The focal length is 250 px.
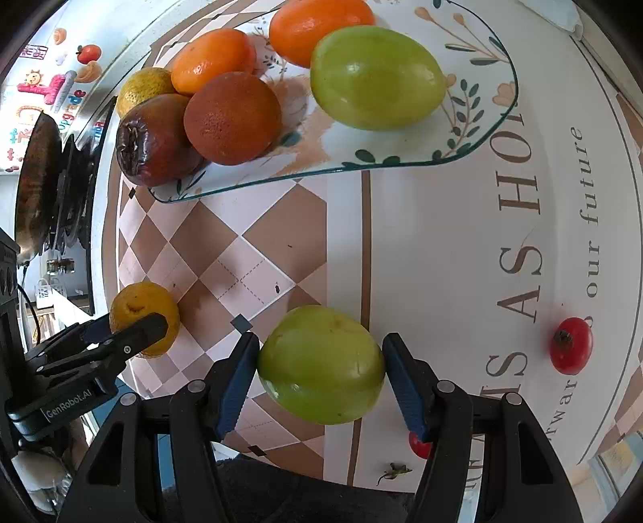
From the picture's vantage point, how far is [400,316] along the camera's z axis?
0.127 metres

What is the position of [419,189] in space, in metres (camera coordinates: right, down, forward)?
(0.052, -0.044, 0.118)

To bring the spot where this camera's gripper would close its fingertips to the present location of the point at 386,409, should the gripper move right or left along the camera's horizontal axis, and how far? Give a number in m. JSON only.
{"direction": "right", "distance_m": 0.040}

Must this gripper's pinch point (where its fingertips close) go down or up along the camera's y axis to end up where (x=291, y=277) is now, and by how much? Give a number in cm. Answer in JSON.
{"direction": "up", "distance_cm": 3.4}

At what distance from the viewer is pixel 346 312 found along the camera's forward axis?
138 millimetres

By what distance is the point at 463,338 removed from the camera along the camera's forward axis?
116 millimetres

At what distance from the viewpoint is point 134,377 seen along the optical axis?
0.242 meters

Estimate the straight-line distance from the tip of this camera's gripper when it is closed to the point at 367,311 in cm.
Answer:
3.0

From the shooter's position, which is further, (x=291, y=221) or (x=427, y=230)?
(x=291, y=221)

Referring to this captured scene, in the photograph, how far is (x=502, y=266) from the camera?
10.6cm

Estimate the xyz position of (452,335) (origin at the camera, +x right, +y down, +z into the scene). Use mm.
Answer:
(71, 33, 118)

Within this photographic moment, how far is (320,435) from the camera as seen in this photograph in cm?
15.0

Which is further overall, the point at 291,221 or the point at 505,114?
the point at 291,221

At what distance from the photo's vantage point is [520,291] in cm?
10.2

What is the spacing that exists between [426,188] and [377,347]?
84mm

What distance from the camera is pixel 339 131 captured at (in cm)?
12.1

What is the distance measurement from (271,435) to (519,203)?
233 millimetres

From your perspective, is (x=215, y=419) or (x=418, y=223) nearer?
(x=215, y=419)

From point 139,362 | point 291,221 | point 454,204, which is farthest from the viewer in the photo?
point 139,362

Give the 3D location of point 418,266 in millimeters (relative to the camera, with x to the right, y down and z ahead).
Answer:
(51, -4, 122)

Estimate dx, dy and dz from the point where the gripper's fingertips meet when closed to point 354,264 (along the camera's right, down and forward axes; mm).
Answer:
(18, -41, 5)

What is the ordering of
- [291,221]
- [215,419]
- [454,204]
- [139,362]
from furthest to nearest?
1. [139,362]
2. [291,221]
3. [454,204]
4. [215,419]

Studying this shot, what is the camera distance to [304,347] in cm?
9.4

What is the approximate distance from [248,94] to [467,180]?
12.0 centimetres

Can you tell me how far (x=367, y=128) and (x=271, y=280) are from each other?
0.338ft

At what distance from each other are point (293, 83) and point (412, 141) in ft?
0.302

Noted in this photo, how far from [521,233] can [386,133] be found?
0.091 metres
